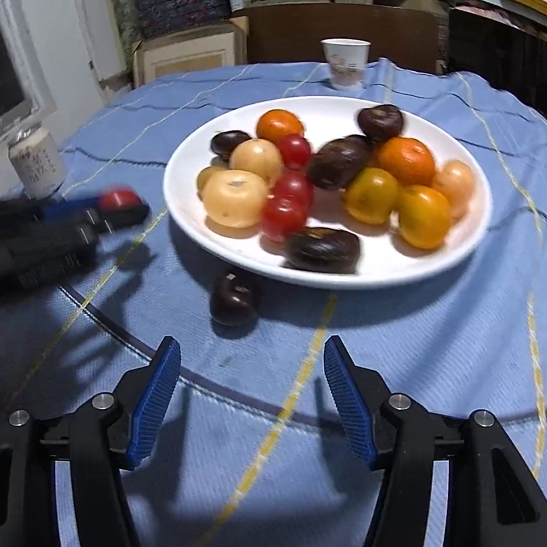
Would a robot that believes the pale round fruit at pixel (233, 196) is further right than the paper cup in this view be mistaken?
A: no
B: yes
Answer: B
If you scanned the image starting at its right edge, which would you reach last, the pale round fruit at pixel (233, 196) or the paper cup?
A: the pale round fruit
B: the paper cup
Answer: A
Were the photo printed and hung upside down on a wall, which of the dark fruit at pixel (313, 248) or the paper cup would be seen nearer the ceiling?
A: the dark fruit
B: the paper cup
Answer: A
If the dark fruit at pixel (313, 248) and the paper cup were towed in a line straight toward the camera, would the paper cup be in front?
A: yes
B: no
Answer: B
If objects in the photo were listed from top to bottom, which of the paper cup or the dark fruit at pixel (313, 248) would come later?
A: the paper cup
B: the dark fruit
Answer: B
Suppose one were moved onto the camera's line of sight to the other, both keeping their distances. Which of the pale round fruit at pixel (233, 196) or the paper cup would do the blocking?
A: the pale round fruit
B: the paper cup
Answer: A
